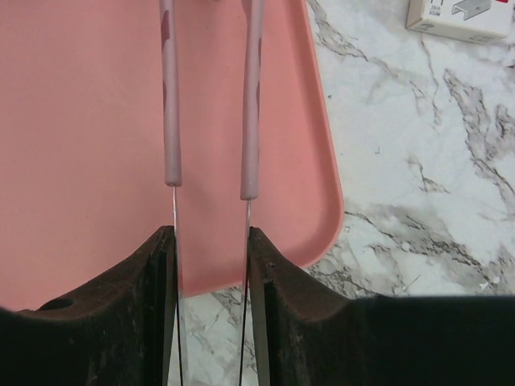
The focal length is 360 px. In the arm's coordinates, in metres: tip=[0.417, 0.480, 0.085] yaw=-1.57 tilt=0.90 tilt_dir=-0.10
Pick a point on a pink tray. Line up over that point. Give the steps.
Pink tray: at (18, 83)
Going straight down, the gripper lands at: (205, 223)
Gap right in the picture ~ -0.099 m
Gap up in the picture ~ 0.076 m
Picture right, in the arm's axes = (cos(yaw), sin(yaw)) = (cos(-1.57), sin(-1.57)) = (0.001, -1.000)
Picture up, in the arm's axes = (-sin(yaw), cos(yaw)) = (1.000, 0.001)
Move = gap right * picture right + gap up * picture up = -0.099 * (0.001, -1.000) + 0.076 * (1.000, 0.001) = (0.076, 0.099) m
Target = tip + move = (0.417, 0.480) + (0.076, 0.099) = (0.493, 0.579) m
Distance to move = sqrt(0.076**2 + 0.099**2) = 0.125 m
Lined up before the move (within 0.02 m)? 0.125 >= 0.02, so no
